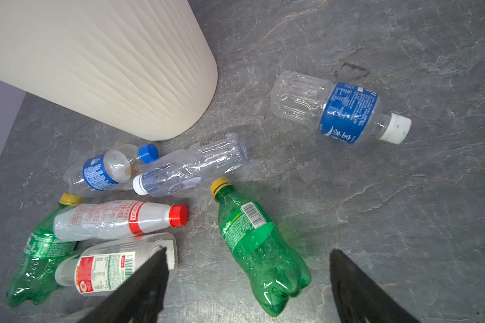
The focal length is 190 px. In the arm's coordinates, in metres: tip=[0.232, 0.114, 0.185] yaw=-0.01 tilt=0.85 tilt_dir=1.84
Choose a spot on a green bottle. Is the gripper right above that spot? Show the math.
Green bottle: pixel (276, 269)
Where the gripper would land: (280, 241)
Gap right in the image: about -0.004 m
Gap up in the image: about -0.023 m
Image right, in the arm's axes = (cos(yaw), sin(yaw)) = (cos(-0.01), sin(-0.01)) = (1.000, -0.010)
Image up, in the arm's axes = (-sin(yaw), cos(yaw)) = (0.010, 1.000)
Move = gap right * image right + gap up * image up = -0.004 * (1.000, -0.010) + (-0.023) * (0.010, 1.000) = (-0.004, -0.023) m
Goal = tip + move = (0.232, 0.114) + (-0.004, -0.023) = (0.228, 0.091) m
Distance to move = sqrt((-0.004)^2 + (-0.023)^2) = 0.023 m
Lined up (within 0.02 m)? 0.023 >= 0.02, so no
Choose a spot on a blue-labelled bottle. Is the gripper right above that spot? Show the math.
Blue-labelled bottle: pixel (341, 108)
Where the gripper would land: (280, 241)
Gap right in the image: about 0.080 m
Gap up in the image: about 0.135 m
Image right, in the arm's axes = (cos(yaw), sin(yaw)) = (cos(-0.01), sin(-0.01)) = (1.000, -0.010)
Image up, in the arm's axes = (-sin(yaw), cos(yaw)) = (0.010, 1.000)
Move = gap right * image right + gap up * image up = 0.080 * (1.000, -0.010) + 0.135 * (0.010, 1.000) = (0.081, 0.134) m
Goal = tip + move = (0.232, 0.114) + (0.081, 0.134) = (0.313, 0.248) m
Distance to move = sqrt(0.081^2 + 0.134^2) = 0.157 m
Lined up (within 0.02 m)? 0.157 >= 0.02, so no
